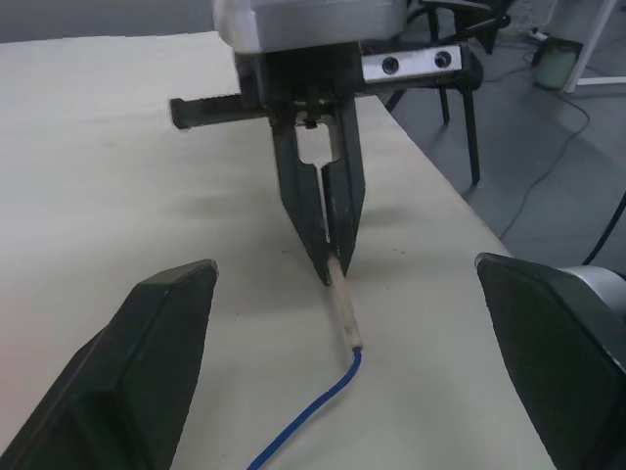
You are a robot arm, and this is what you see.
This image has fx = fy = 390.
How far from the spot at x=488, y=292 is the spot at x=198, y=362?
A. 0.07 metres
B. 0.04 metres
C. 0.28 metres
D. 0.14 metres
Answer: A. 0.07 metres
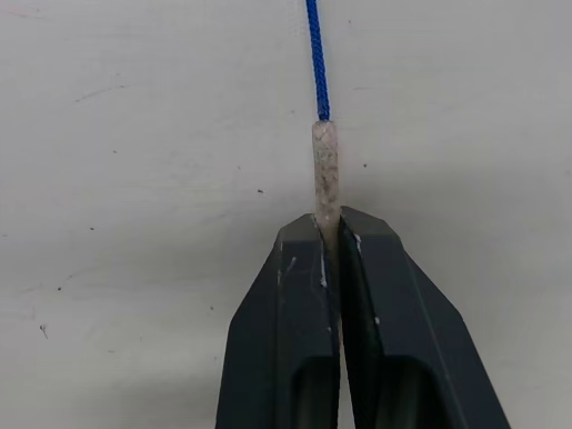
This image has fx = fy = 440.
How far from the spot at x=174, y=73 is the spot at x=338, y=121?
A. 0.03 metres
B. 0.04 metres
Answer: B. 0.04 metres
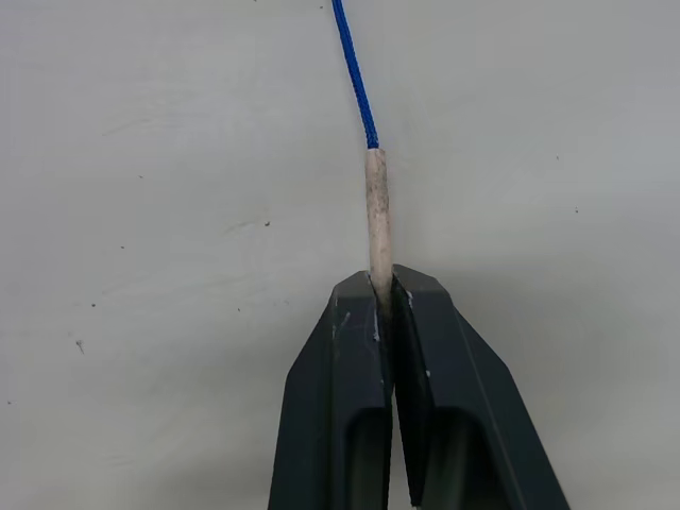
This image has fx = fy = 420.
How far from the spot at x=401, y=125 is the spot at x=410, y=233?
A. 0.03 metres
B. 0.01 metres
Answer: A. 0.03 metres
